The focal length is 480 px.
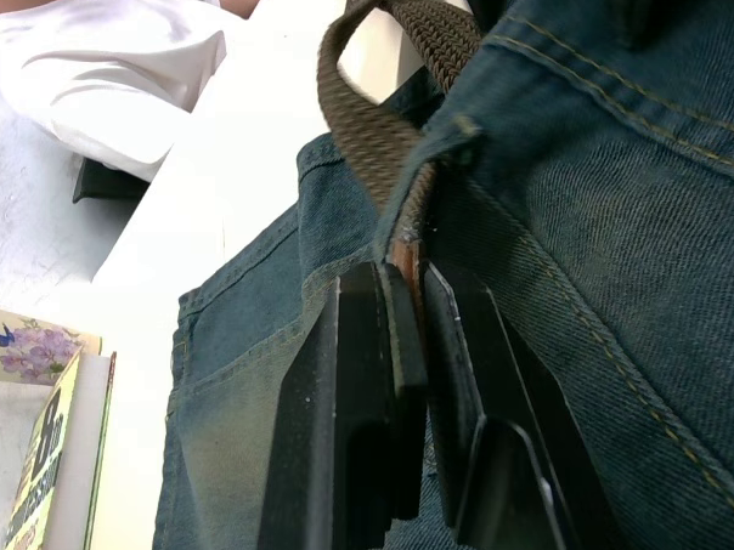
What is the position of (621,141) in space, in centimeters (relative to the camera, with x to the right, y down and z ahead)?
(6.1, -3.2, 11.3)

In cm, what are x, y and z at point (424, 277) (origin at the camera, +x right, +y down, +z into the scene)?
(1.0, 0.0, 8.7)

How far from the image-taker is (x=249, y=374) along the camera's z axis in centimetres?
25.7

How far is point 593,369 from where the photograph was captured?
9.8 centimetres

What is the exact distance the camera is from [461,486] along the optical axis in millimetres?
62

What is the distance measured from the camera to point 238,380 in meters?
0.264

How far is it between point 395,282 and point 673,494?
60 millimetres

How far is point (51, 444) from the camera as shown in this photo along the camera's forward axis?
0.456 meters

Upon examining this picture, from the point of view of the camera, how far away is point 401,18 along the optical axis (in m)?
0.205

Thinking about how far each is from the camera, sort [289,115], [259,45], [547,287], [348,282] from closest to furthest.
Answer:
1. [348,282]
2. [547,287]
3. [289,115]
4. [259,45]

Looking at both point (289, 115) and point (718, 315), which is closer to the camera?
point (718, 315)

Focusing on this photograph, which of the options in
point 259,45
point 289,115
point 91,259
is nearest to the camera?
point 289,115

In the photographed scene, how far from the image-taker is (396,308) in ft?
0.242

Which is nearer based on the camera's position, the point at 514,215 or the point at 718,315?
the point at 718,315

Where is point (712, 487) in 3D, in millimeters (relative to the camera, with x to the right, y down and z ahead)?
(56, 35, 76)

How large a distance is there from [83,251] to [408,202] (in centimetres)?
80.3

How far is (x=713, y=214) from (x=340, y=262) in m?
0.123

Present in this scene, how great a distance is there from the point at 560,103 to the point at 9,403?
679 millimetres

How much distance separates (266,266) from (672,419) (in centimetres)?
23.4

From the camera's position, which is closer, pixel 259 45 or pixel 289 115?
pixel 289 115

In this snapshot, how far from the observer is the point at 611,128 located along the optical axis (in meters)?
0.116

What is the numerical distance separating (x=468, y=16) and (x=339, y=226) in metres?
0.096

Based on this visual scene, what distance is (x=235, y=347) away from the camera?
0.282m
